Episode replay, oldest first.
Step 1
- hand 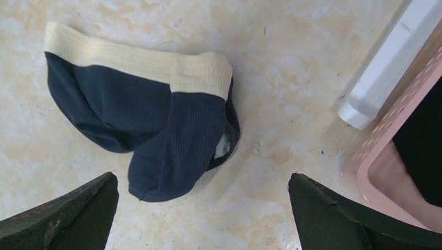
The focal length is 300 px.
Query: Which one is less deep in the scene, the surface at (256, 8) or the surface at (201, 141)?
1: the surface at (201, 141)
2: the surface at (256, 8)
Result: 1: the surface at (201, 141)
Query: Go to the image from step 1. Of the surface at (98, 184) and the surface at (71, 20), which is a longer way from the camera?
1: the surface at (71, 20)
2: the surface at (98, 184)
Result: 1: the surface at (71, 20)
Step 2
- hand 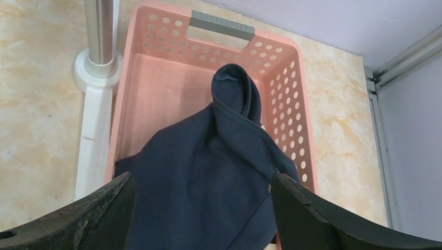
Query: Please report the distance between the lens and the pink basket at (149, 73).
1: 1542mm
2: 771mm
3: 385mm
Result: 3: 385mm
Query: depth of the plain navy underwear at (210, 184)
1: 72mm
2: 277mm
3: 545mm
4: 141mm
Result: 2: 277mm
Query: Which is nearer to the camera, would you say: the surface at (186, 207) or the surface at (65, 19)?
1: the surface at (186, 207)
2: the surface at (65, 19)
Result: 1: the surface at (186, 207)
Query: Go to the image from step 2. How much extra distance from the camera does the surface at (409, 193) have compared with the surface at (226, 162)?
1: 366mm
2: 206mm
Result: 2: 206mm
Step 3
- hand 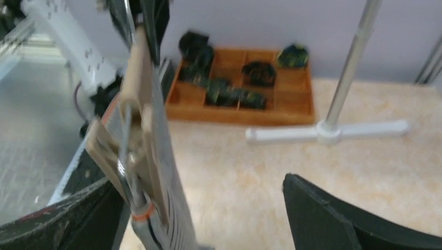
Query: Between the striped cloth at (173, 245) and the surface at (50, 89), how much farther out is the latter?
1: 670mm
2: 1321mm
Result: 1: 670mm
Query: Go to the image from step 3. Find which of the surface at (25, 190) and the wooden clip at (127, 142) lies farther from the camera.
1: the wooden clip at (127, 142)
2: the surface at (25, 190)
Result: 2: the surface at (25, 190)
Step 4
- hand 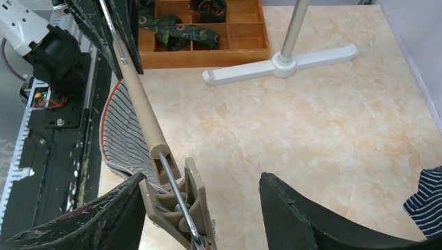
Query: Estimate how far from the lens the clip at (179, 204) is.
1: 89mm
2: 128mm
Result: 2: 128mm
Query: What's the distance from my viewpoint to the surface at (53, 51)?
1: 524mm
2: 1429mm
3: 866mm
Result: 1: 524mm
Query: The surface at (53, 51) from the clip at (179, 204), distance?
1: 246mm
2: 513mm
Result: 2: 513mm
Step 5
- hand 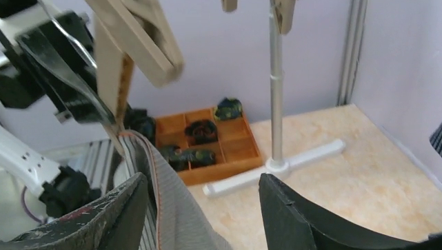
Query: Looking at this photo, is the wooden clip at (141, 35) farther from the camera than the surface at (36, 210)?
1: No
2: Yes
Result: 1: No
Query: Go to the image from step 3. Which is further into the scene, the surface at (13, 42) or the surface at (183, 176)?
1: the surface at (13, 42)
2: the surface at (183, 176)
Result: 1: the surface at (13, 42)
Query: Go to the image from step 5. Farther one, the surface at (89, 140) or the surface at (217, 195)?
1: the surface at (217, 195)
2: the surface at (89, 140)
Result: 2: the surface at (89, 140)
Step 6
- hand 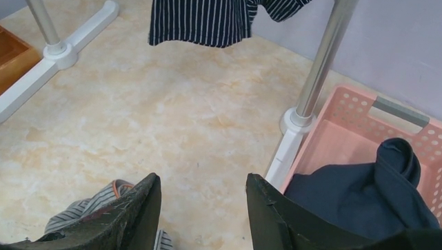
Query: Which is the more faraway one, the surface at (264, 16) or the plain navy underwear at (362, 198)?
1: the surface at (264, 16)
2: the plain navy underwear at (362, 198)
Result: 1: the surface at (264, 16)
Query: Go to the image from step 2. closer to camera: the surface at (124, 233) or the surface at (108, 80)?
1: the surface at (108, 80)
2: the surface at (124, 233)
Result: 2: the surface at (124, 233)
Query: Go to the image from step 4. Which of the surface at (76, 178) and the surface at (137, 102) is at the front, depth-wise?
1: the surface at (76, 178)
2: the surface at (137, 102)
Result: 2: the surface at (137, 102)
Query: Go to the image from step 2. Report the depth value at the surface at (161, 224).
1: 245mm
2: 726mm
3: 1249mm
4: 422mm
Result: 1: 245mm
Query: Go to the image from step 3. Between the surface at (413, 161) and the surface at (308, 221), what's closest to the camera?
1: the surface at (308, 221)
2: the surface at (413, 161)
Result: 1: the surface at (308, 221)
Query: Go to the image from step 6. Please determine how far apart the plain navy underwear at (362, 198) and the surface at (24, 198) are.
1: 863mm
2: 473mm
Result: 2: 473mm
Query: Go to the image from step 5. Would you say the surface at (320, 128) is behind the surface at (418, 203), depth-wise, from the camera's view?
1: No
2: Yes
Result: 2: Yes
